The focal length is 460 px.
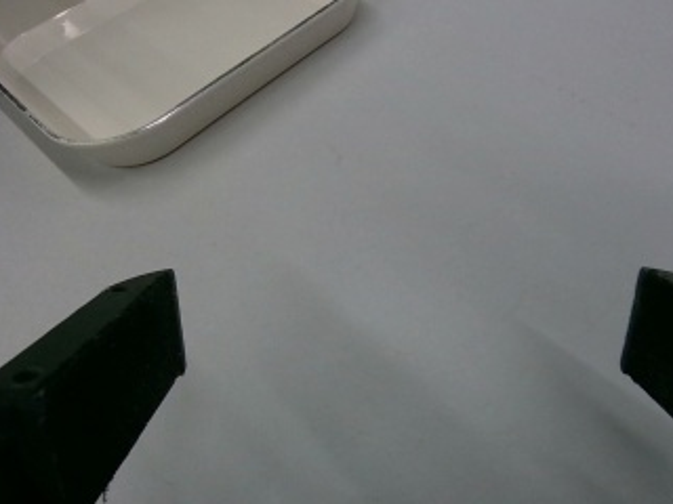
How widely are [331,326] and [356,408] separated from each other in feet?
0.077

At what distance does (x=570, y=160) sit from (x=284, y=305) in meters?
0.103

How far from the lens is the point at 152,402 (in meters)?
0.080

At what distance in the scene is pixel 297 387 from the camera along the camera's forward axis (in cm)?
11.8

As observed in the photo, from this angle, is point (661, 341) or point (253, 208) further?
point (253, 208)

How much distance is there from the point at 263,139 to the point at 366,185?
46 mm

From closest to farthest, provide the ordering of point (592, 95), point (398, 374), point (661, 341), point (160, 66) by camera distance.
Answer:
point (661, 341) → point (398, 374) → point (592, 95) → point (160, 66)

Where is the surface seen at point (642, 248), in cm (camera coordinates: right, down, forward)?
(8.7, -0.1, 12.4)

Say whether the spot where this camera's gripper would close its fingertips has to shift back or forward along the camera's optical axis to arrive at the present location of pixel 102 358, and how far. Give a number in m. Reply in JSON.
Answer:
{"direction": "back", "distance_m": 0.044}

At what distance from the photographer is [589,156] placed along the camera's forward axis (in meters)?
0.145

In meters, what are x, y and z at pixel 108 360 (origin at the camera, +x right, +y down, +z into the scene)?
(-0.034, 0.016, 0.069)

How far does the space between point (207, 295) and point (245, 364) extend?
26 millimetres

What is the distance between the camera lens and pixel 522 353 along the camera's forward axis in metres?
0.114

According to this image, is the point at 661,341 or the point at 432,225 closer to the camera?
the point at 661,341

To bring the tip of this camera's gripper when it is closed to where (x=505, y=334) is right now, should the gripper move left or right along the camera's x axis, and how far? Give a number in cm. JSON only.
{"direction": "right", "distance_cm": 3.0}

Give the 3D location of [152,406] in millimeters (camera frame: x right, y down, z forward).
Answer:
(-32, 27, 80)

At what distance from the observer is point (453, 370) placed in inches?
4.49

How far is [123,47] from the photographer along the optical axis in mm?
217

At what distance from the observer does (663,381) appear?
7.7 centimetres

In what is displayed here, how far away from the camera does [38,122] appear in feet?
0.540

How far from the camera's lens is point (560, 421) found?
0.340 ft

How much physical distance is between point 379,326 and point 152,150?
104 mm

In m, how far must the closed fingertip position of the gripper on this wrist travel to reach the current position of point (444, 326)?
0.022

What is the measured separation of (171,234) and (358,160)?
0.220ft

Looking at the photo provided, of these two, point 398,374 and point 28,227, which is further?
point 28,227

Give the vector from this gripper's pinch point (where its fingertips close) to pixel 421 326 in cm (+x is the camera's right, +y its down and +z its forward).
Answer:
(0.9, 1.4, 1.0)

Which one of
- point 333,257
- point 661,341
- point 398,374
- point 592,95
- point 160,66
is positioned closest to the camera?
point 661,341
